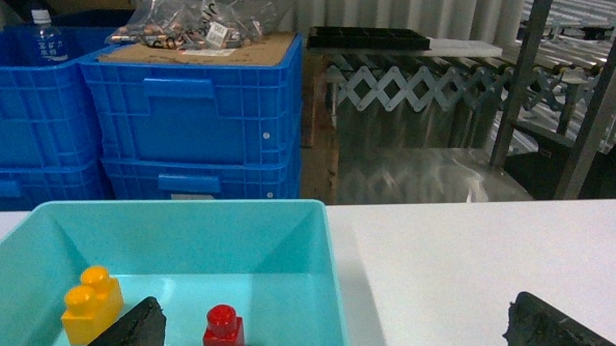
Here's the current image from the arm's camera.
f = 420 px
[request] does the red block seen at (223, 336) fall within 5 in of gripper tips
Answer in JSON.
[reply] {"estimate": false}
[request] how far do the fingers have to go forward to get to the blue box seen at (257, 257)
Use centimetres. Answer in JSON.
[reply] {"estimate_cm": 32.4}
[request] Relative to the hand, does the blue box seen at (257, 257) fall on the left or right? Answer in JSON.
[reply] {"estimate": "left"}
